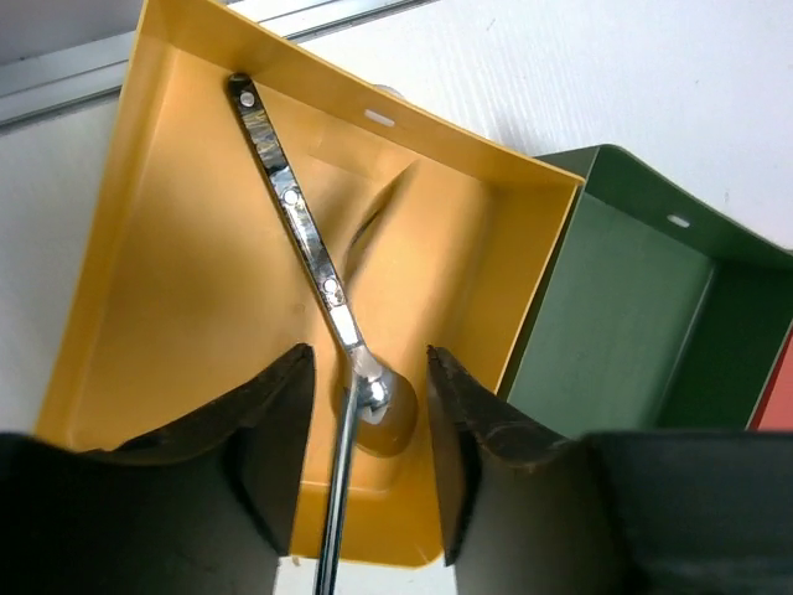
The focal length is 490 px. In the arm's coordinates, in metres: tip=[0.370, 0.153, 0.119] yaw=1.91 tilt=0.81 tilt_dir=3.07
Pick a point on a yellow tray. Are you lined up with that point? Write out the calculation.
Yellow tray: pixel (193, 296)
Going straight down, the gripper lands at: (296, 305)
Offset right in the image ≈ -0.048 m
Offset up in the image ≈ 0.006 m
Image right, in the arm's axes = (cos(yaw), sin(yaw)) = (cos(1.91), sin(1.91)) = (-0.333, 0.943)
Image up, in the arm's axes = (-sin(yaw), cos(yaw)) = (-0.943, -0.333)
Move = offset right × image right + offset up × image up = -0.048 × (-0.333, 0.943) + 0.006 × (-0.943, -0.333) = (0.010, -0.047) m
Goal = tip + move = (0.370, 0.153) + (0.010, -0.047) = (0.380, 0.106) m
Distance to move = √(0.010² + (-0.047)²) = 0.048 m
Lined up (within 0.02 m)? 0.048 ≥ 0.02, so no
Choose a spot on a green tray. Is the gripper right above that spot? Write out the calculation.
Green tray: pixel (657, 327)
Going straight down, the gripper lands at: (296, 305)
Offset right in the image ≈ 0.248 m
Offset up in the image ≈ -0.031 m
Image right, in the arm's axes = (cos(yaw), sin(yaw)) = (cos(1.91), sin(1.91)) = (-0.333, 0.943)
Image up, in the arm's axes = (-sin(yaw), cos(yaw)) = (-0.943, -0.333)
Move = offset right × image right + offset up × image up = 0.248 × (-0.333, 0.943) + (-0.031) × (-0.943, -0.333) = (-0.053, 0.244) m
Goal = tip + move = (0.370, 0.153) + (-0.053, 0.244) = (0.317, 0.397) m
Distance to move = √((-0.053)² + 0.244²) = 0.250 m
Lined up (within 0.02 m)? 0.250 ≥ 0.02, so no
